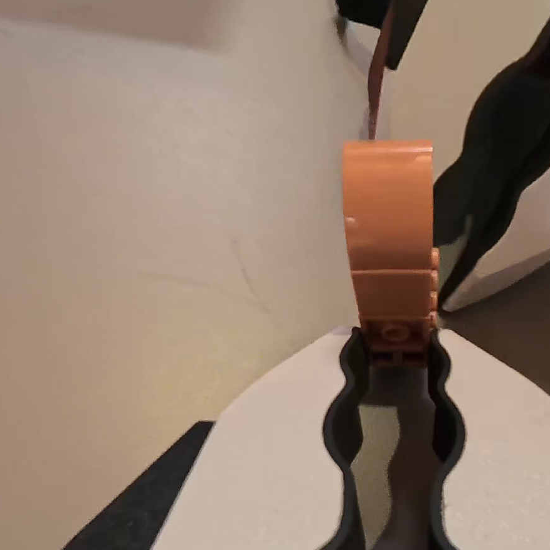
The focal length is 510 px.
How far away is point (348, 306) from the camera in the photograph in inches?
6.21

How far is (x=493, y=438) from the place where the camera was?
79 mm

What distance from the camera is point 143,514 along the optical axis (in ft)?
0.25

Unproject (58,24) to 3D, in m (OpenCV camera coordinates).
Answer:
(-0.061, -0.072, 0.193)

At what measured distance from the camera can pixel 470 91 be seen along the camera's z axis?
0.414 feet

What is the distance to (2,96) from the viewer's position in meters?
0.18

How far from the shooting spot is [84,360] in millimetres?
147

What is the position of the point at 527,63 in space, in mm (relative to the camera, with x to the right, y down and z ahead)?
(60, -50, 121)

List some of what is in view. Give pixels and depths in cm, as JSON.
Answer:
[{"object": "beige table", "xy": [57, 232], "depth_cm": 16.2}]

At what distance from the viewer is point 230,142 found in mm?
180

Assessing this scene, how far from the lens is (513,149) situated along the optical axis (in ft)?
0.62
